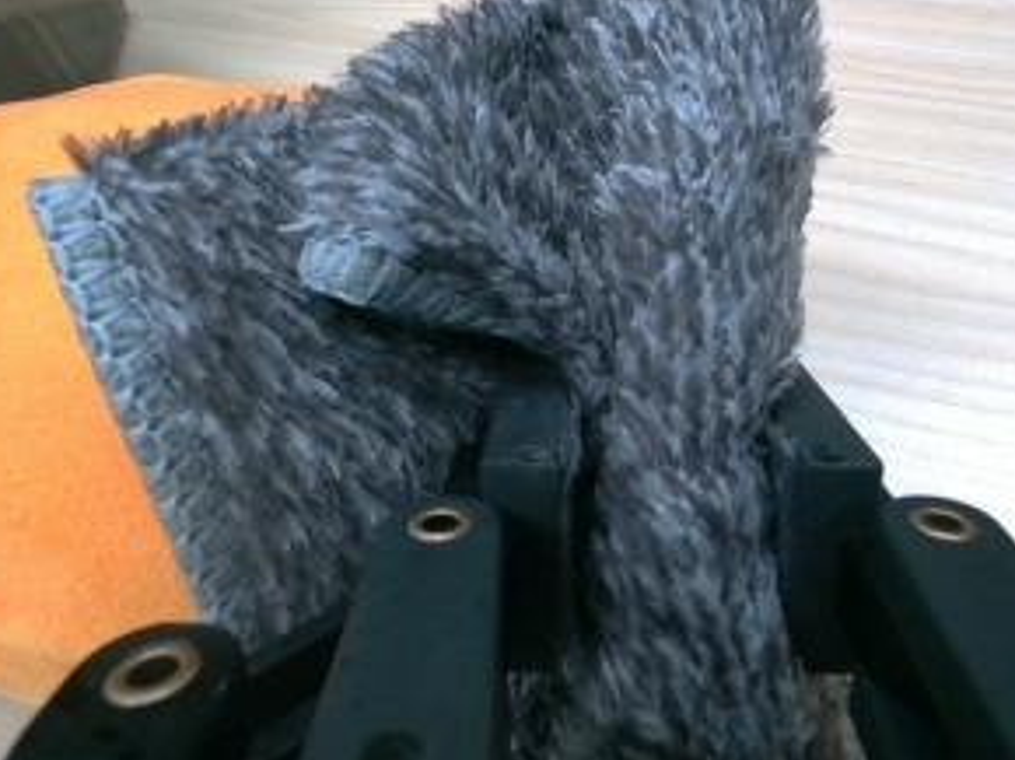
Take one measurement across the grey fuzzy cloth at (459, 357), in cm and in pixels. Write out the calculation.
Actual size ≈ 7.8 cm
Edges: (100, 366), (793, 350)
Apparent size = √((793 − 100)² + (366 − 350)²) = 693 px
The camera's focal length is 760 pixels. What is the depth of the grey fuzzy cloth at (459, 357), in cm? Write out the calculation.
Depth = focal length × actual size / apparent size = 760 × 7.8 / 693 = 8.6 cm
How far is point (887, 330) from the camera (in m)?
0.201
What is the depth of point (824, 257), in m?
0.216
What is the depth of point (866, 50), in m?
0.265
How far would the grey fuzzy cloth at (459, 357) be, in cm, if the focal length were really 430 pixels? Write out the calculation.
Depth = focal length × actual size / apparent size = 430 × 7.8 / 693 = 4.8 cm
